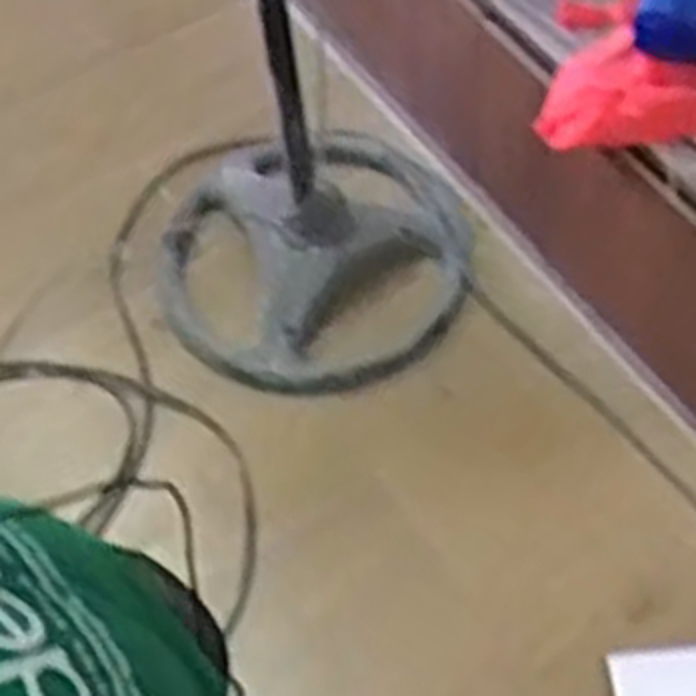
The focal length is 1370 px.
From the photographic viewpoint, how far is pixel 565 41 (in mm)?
1480

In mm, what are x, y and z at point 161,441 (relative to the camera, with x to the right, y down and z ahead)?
(-231, 114, 1745)

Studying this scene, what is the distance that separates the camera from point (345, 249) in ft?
5.83

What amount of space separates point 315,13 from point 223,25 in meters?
0.14

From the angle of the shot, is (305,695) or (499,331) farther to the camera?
(499,331)

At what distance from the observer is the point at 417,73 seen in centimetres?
184.1

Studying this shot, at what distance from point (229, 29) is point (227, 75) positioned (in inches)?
3.48

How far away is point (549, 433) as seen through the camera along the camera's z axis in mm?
1680

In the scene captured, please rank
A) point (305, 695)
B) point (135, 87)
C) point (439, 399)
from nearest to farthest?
point (305, 695) → point (439, 399) → point (135, 87)

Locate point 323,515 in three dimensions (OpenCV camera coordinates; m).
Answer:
(-0.027, 0.191, 1.601)

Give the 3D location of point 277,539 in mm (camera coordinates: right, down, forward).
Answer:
(-78, 214, 1575)

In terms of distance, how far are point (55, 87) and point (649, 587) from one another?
1097 mm

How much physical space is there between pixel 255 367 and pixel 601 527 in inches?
18.49

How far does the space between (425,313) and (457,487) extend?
9.49 inches

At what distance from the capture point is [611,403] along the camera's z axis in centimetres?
173.2

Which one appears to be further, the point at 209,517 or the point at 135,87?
the point at 135,87

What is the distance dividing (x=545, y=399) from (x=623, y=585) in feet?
0.84

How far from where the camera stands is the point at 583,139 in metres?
1.46

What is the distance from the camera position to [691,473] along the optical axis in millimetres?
1655

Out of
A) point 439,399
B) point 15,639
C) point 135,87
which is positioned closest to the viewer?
point 15,639

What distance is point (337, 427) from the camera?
65.31 inches

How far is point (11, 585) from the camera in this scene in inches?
33.84

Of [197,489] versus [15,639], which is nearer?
[15,639]
